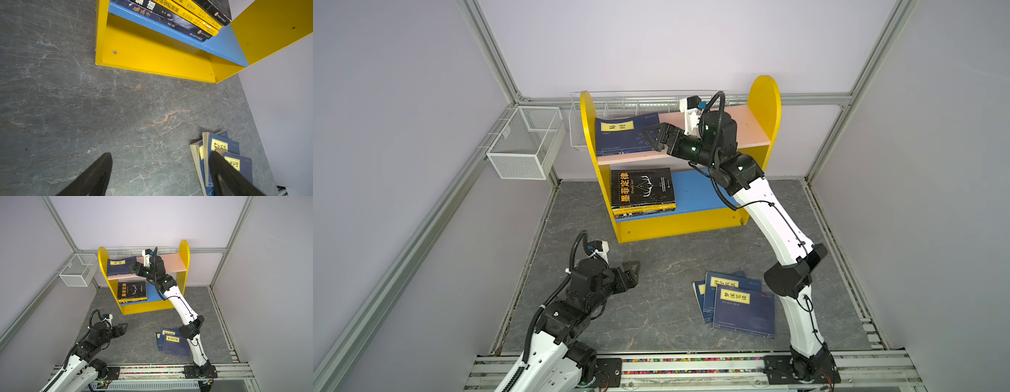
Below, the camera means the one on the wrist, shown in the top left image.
Would a 0.12 meters advance of the TCP along its approach vector fall short of the floor books at x=220, y=145?

yep

How far must the arm move sideways so the gripper is aligned with the floor books at x=220, y=145?

0.20 meters right

